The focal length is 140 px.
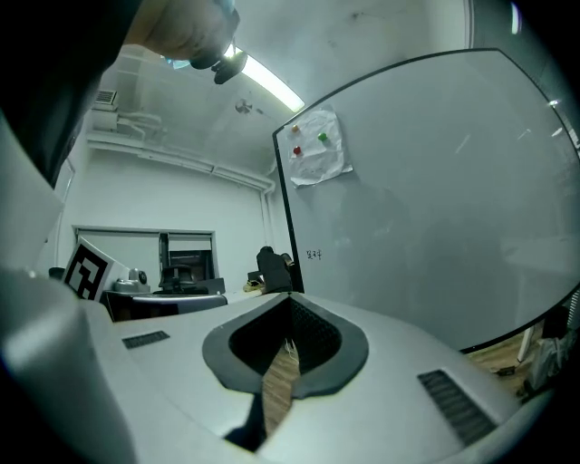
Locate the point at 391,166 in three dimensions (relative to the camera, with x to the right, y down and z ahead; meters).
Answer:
(0.251, -0.156, 0.278)

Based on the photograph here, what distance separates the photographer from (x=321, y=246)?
387 mm

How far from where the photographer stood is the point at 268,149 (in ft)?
9.106

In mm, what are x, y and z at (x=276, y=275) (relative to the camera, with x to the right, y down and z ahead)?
(-155, 535, 1537)

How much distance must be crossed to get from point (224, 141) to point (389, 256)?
10.125ft

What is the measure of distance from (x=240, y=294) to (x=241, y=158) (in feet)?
9.006

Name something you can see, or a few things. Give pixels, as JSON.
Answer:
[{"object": "whiteboard", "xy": [425, 217]}]

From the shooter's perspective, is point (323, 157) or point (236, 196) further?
point (236, 196)

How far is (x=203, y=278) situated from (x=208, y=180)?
5.907ft

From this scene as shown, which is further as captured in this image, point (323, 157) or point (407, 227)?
point (323, 157)

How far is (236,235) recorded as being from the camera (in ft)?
8.073

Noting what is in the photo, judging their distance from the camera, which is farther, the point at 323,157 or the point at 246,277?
the point at 246,277

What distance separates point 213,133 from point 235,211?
1557 mm

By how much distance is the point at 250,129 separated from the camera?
2204 millimetres

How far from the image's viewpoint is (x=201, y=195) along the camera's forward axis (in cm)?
217.4

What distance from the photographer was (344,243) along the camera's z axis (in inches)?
13.67

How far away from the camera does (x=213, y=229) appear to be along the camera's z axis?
2194 mm

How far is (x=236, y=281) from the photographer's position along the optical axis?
7.158 ft
